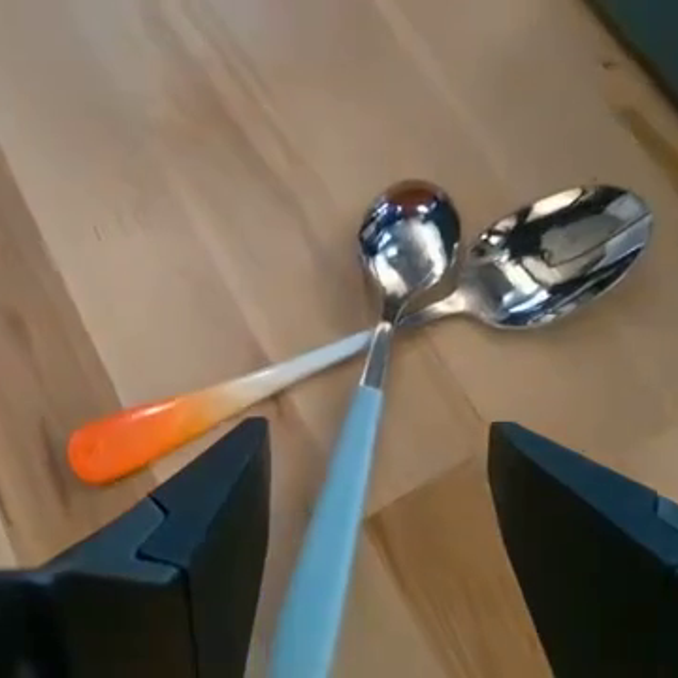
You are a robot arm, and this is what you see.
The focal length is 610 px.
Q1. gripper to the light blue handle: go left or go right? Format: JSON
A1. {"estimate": "left"}

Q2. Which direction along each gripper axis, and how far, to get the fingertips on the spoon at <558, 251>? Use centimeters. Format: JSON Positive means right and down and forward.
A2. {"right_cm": 4.8, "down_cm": -2.0, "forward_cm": 6.6}

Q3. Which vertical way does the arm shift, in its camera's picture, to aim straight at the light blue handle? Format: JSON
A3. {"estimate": "down"}

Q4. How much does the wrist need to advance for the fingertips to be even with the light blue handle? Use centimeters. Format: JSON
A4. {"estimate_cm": 3.9}

